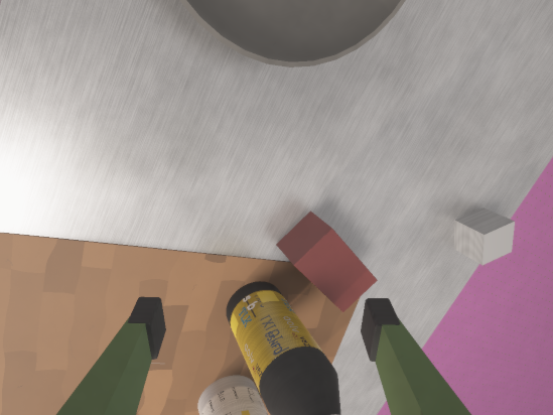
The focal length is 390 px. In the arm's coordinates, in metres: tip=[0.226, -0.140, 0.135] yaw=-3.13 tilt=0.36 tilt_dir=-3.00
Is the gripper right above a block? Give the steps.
Block: pixel (326, 261)
Where the gripper would land: (195, 199)
Offset right in the picture ≈ 0.098 m
Offset up in the picture ≈ -0.053 m
Picture right, in the arm's axes = (cos(yaw), sin(yaw)) = (cos(-3.13), sin(-3.13)) = (-1.000, -0.012)
Picture up, in the arm's axes = (-sin(yaw), cos(yaw)) = (0.012, -1.000)
Move = offset right * picture right + offset up * picture up = 0.098 * (-1.000, -0.012) + (-0.053) * (0.012, -1.000) = (-0.099, 0.052) m
Target = tip + move = (0.226, -0.140) + (-0.099, 0.052) = (0.127, -0.088) m
Length of the move = sqrt((-0.099)^2 + 0.052^2) = 0.112 m
Lined up (within 0.02 m)? 0.112 >= 0.02, so no
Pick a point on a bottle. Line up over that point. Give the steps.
Bottle: pixel (291, 372)
Where the gripper would land: (195, 199)
Offset right in the picture ≈ 0.037 m
Offset up in the picture ≈ -0.089 m
Picture right, in the arm's axes = (cos(yaw), sin(yaw)) = (cos(-3.13), sin(-3.13)) = (-1.000, -0.012)
Picture up, in the arm's axes = (-sin(yaw), cos(yaw)) = (0.012, -1.000)
Move = offset right * picture right + offset up * picture up = 0.037 * (-1.000, -0.012) + (-0.089) * (0.012, -1.000) = (-0.038, 0.089) m
Target = tip + move = (0.226, -0.140) + (-0.038, 0.089) = (0.188, -0.051) m
Length of the move = sqrt((-0.038)^2 + 0.089^2) = 0.097 m
Lined up to begin with (within 0.02 m)? 0.097 >= 0.02, so no
